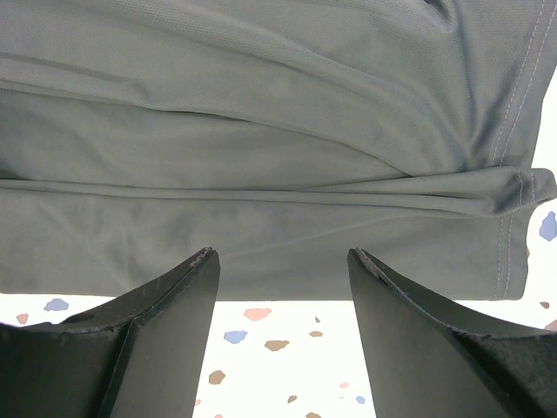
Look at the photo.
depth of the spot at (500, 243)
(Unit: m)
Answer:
0.238 metres.
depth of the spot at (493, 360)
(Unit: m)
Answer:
0.048 metres.
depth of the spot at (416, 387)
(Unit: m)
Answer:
0.074 metres.
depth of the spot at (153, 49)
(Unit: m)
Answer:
0.202 metres.
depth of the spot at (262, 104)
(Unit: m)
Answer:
0.211 metres.
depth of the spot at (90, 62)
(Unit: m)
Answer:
0.204 metres.
